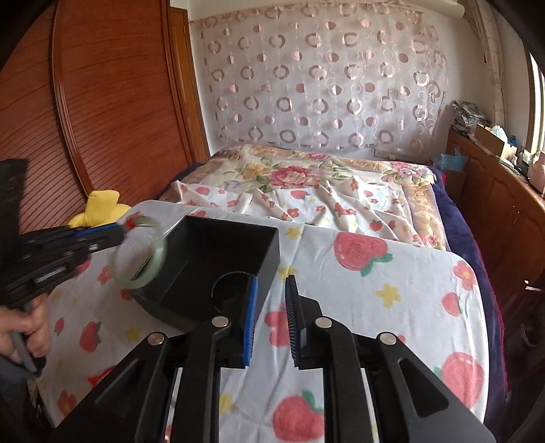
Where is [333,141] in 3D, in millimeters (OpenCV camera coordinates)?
(578, -824, 1792)

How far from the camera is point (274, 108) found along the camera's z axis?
1744mm

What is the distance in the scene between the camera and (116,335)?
0.607ft

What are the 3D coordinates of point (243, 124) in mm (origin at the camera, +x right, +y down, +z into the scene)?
(-291, -1065, 1934)

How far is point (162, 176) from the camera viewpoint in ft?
3.421

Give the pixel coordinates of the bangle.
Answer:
(149, 276)

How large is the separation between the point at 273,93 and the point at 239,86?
13.75 inches

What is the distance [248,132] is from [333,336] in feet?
7.171

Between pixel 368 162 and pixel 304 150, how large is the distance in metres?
0.959

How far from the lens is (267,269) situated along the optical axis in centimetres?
20.7

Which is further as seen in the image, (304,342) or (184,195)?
(184,195)

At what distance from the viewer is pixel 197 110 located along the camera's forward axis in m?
1.876

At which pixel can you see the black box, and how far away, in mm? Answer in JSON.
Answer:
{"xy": [217, 258], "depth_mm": 266}

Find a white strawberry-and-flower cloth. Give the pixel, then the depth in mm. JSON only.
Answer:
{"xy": [374, 279], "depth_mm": 226}

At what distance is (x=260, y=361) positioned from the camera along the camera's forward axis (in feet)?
0.557

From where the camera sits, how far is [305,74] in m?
1.445

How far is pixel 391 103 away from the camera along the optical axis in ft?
4.442

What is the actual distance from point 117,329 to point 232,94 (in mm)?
2137

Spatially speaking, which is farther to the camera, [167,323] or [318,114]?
[318,114]

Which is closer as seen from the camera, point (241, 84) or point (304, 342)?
point (304, 342)
